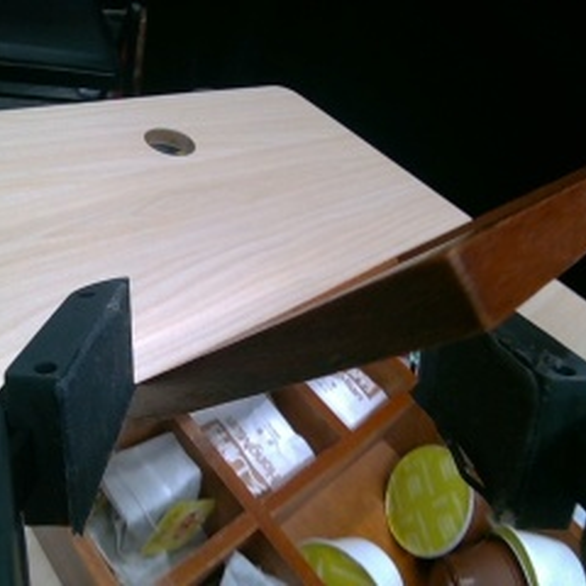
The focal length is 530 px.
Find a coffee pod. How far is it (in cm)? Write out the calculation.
Location: (438, 511)
Edge pixels: (399, 462), (458, 546)
Size in pixels = √((458 − 399)² + (546 − 462)²) = 103 px
True size ≈ 5.1 cm
Depth = focal length × true size ÷ size in pixels = 530 × 5.1 ÷ 103 = 26.2 cm
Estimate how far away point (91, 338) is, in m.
0.07
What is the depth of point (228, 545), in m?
0.20
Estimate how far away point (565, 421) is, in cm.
6.8
